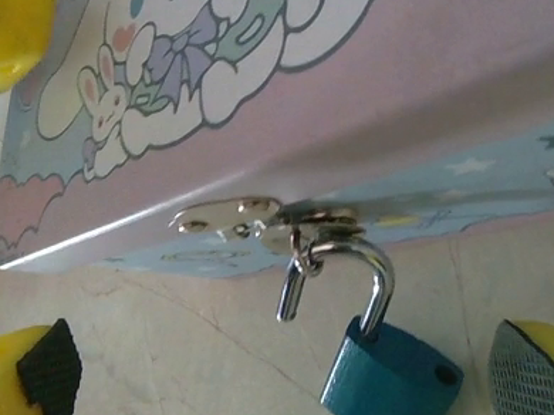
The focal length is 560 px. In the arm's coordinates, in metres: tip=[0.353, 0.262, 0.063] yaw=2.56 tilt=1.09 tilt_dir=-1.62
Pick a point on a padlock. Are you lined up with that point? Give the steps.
Padlock: at (389, 388)
Where the gripper would land if lowered vertically: (383, 357)
Error right in the image ≈ 0.000 m
Error up in the image ≈ -0.006 m
Image right, in the arm's axes = (cos(yaw), sin(yaw)) = (cos(2.56), sin(2.56)) = (-0.836, 0.549)
Image up, in the arm's axes = (-sin(yaw), cos(yaw)) = (-0.549, -0.836)
Move = error right × image right + error up × image up = 0.000 × (-0.836, 0.549) + (-0.006) × (-0.549, -0.836) = (0.003, 0.005) m
New position = tip + move = (0.353, 0.262) + (0.003, 0.005) = (0.356, 0.267) m
Distance to move = √(0.003² + 0.005²) = 0.006 m
Lined up (within 0.02 m)? 0.006 < 0.02, so yes
